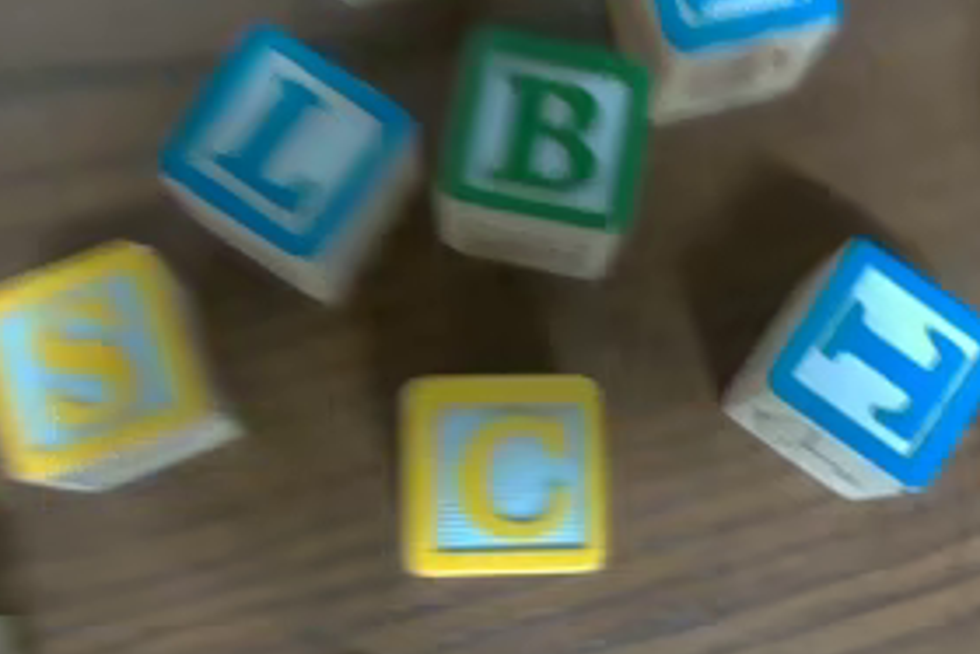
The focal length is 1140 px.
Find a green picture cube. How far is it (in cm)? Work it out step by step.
Position in the image: (544, 162)
Edges: (448, 135), (643, 174)
Size in pixels = √((643 - 448)² + (174 - 135)²) = 199 px
Actual size ≈ 3.2 cm
Depth = focal length · actual size / size in pixels = 1140 · 3.2 / 199 = 18.3 cm
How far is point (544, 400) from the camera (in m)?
0.174
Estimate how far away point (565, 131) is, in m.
0.182
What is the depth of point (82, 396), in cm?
17.2
